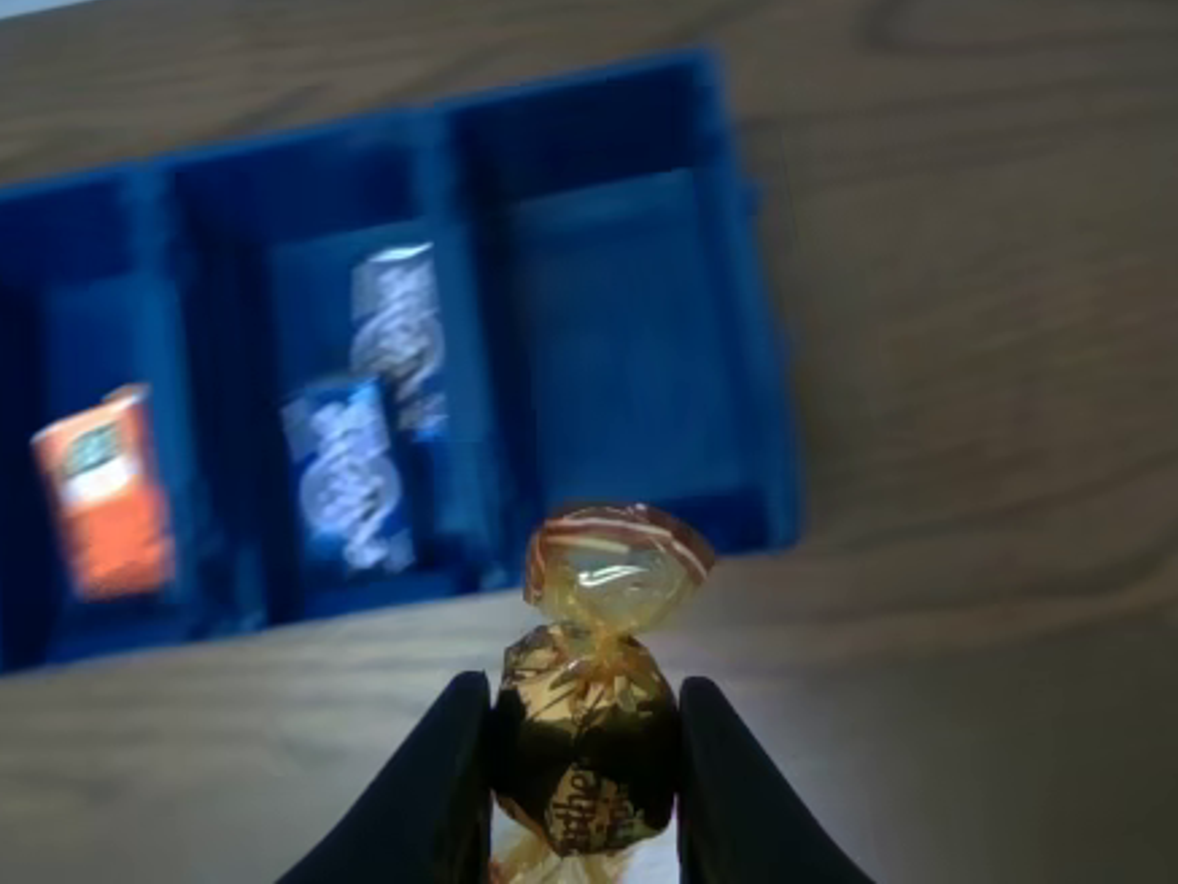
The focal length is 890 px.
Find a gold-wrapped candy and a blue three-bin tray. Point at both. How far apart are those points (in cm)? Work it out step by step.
Gold-wrapped candy: at (586, 710), depth ≈ 8.5 cm
Blue three-bin tray: at (149, 273), depth ≈ 29.4 cm
Offset across the image ≈ 16.7 cm
Depth offset = 29.4 - 8.5 = 20.9 cm
Distance = √(offset across the image² + depth offset²) = √(16.7² + 20.9²) = 26.8 cm
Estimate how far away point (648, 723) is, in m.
0.086
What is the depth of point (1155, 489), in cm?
34.2
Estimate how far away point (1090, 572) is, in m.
0.339
